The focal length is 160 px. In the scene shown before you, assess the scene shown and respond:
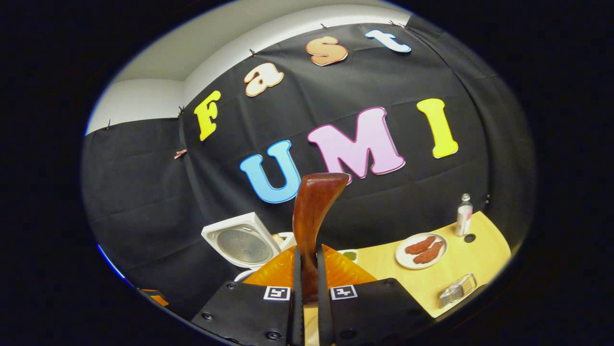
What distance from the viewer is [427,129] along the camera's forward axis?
1.574 ft

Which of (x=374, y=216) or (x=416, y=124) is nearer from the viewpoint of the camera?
(x=416, y=124)

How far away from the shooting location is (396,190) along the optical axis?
1.896ft

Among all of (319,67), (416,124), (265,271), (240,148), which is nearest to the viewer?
(265,271)

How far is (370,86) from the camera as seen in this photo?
0.521m

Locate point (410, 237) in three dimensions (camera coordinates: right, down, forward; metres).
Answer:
(0.402, 0.270, 0.455)

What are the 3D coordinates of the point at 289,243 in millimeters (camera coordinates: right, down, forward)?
(-80, 337, 611)

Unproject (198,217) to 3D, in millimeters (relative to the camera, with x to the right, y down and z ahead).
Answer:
(-789, 340, 859)

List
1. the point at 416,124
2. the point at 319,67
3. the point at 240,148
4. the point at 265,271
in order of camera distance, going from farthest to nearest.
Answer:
the point at 240,148 → the point at 319,67 → the point at 416,124 → the point at 265,271

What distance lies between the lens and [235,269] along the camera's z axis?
842 millimetres

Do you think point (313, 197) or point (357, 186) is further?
point (357, 186)

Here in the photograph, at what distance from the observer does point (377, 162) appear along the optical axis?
1.919ft

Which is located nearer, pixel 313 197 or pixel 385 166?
pixel 313 197

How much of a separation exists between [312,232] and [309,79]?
74.4 centimetres

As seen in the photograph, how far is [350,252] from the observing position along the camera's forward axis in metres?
0.566

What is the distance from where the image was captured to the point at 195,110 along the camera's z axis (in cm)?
81.4

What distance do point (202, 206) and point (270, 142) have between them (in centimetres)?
71.2

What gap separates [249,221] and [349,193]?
1.444ft

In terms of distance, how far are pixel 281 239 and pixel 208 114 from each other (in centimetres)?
97.7

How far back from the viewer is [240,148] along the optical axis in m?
0.763

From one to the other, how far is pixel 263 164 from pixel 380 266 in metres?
0.731

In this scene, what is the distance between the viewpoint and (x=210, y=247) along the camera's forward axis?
0.853 meters

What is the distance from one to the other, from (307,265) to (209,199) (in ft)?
3.189
